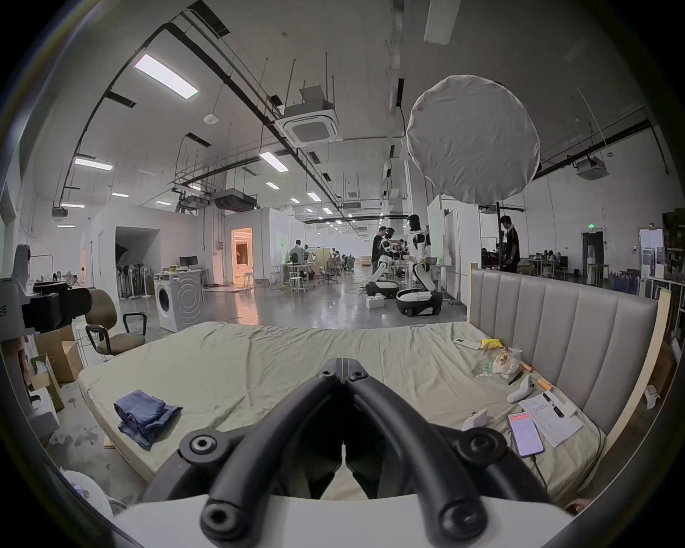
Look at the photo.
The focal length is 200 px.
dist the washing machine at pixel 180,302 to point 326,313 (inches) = 94.3
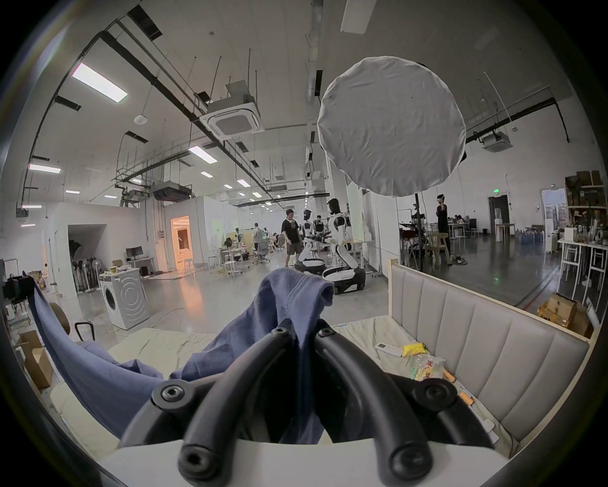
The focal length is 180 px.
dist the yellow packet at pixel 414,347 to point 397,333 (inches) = 7.4
